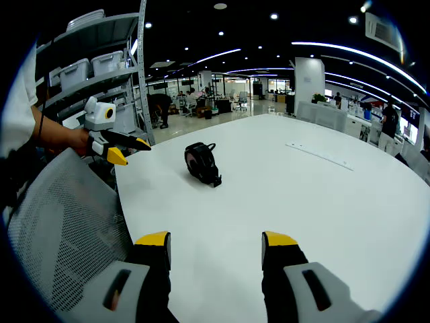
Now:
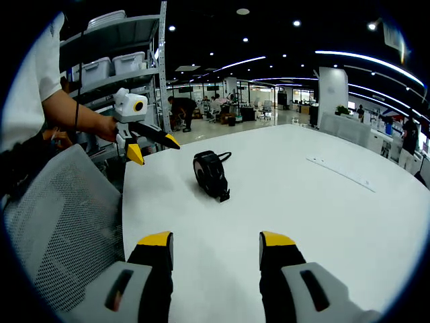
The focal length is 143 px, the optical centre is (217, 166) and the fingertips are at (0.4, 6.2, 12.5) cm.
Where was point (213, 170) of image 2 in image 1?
[206, 159]
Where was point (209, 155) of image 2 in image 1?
[200, 146]
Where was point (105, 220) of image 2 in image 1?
[107, 221]
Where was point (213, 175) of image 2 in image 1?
[206, 164]
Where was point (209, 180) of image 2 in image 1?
[202, 169]
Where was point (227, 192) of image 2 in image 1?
[219, 177]
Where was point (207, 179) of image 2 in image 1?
[200, 168]
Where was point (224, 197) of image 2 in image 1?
[217, 182]
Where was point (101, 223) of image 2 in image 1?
[103, 224]
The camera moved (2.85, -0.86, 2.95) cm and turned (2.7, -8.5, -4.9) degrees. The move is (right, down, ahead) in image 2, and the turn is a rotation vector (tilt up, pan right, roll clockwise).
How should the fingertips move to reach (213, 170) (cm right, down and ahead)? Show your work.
In image 1: (206, 159)
Lens distortion: too large to triangulate
Depth: about 28.1 cm
Right of the camera = (x - centre x) * depth / focal length = (213 - 217) * 28.1 / 143 = -0.8 cm
Down from the camera = (y - centre y) * depth / focal length = (170 - 166) * 28.1 / 143 = 0.8 cm
Offset = (right, down, depth) - fingertips = (-0.8, 0.8, 28.1) - (0.4, 6.2, 12.5) = (-1.2, -5.4, 15.6) cm
Between the fingers? no
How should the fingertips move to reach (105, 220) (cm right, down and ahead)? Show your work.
In image 1: (107, 221)
Lens distortion: too large to triangulate
Depth: about 21.4 cm
Right of the camera: about -23.3 cm
Down from the camera: about 11.3 cm
Offset = (right, down, depth) - fingertips = (-23.3, 11.3, 21.4) - (0.4, 6.2, 12.5) = (-23.7, 5.1, 8.9) cm
Between the fingers? no
